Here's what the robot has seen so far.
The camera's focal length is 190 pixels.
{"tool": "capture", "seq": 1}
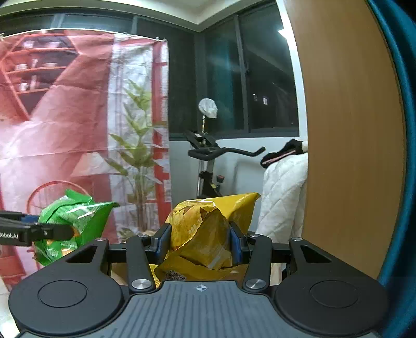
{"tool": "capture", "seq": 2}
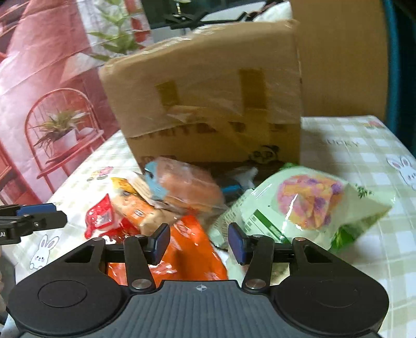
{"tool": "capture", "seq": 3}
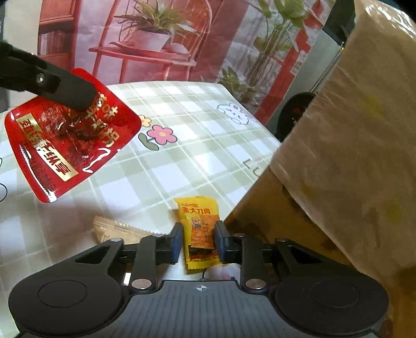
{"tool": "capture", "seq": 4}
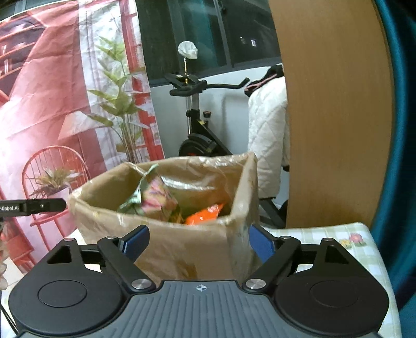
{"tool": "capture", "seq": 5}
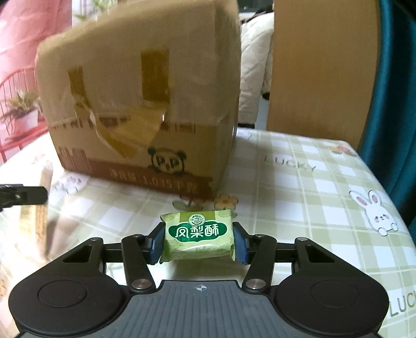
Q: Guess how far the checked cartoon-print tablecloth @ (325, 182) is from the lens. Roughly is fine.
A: 260mm
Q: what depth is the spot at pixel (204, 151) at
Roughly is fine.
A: 198mm
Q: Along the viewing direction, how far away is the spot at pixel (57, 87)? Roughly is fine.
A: 191mm
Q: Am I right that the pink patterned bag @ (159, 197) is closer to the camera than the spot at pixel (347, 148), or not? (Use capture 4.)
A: yes
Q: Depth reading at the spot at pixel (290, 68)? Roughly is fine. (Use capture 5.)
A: 455mm
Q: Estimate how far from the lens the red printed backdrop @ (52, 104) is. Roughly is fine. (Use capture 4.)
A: 741mm
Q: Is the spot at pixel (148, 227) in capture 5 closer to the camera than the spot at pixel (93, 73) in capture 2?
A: yes
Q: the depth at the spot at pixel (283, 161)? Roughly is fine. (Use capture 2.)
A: 265mm
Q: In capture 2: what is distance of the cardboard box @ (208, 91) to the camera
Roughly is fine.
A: 228mm
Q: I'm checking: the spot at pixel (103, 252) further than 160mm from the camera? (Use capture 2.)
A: no
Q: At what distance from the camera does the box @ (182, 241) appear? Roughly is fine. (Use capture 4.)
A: 188mm
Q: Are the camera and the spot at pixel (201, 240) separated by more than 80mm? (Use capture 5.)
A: yes
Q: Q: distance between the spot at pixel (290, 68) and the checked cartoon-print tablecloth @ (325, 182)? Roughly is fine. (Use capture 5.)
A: 391mm
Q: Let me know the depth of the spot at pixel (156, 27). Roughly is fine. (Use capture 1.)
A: 1428mm
